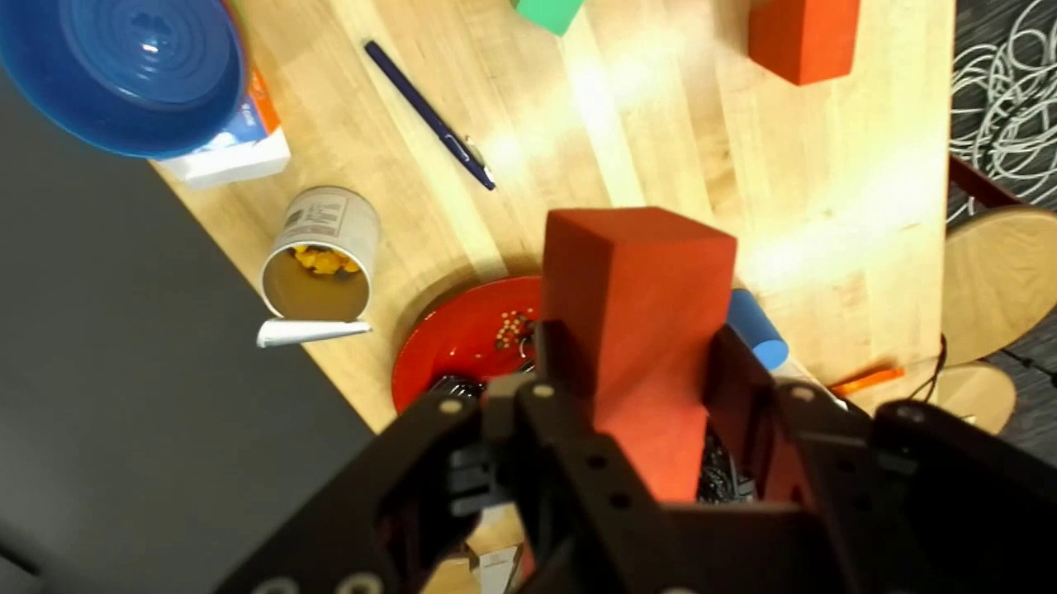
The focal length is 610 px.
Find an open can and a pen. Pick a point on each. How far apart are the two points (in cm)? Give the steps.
Open can: at (339, 222), depth ≈ 43.6 cm
Pen: at (426, 110), depth ≈ 44.4 cm
Offset across the image ≈ 10.3 cm
Depth offset = 44.4 - 43.6 = 0.8 cm
Straight-line distance = sqrt(offset across the image^2 + depth offset^2) = sqrt(10.3^2 + 0.8^2) = 10.3 cm
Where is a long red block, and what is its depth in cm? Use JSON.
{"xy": [652, 281], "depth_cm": 14.5}
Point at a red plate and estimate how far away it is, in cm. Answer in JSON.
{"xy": [453, 334], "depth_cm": 55.9}
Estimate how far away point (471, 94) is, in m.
0.449
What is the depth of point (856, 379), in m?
0.683
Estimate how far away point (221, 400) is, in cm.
189.0
